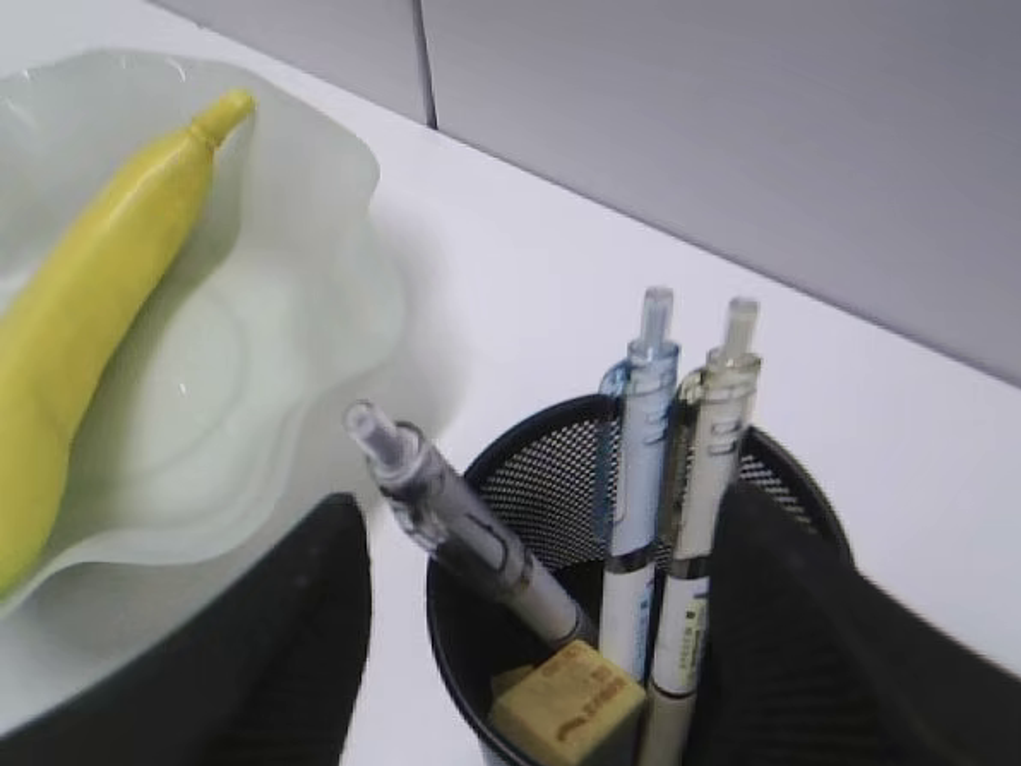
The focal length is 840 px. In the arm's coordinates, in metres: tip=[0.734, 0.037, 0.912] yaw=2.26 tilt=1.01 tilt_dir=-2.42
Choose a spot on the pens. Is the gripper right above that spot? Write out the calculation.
Pens: pixel (641, 489)
Where the gripper would land: (557, 669)
Error right in the image ≈ 0.017 m
Error up in the image ≈ 0.024 m
Image right, in the arm's axes = (cos(yaw), sin(yaw)) = (cos(2.26), sin(2.26)) = (-0.636, 0.772)
Image up, in the arm's axes = (-sin(yaw), cos(yaw)) = (-0.772, -0.636)
Move = error right * image right + error up * image up = 0.017 * (-0.636, 0.772) + 0.024 * (-0.772, -0.636) = (-0.029, -0.002) m
New position = tip + move = (0.734, 0.037) + (-0.029, -0.002) = (0.705, 0.035) m
Distance to move = sqrt((-0.029)^2 + (-0.002)^2) = 0.029 m
Lined up (within 0.02 m)? 0.029 >= 0.02, so no
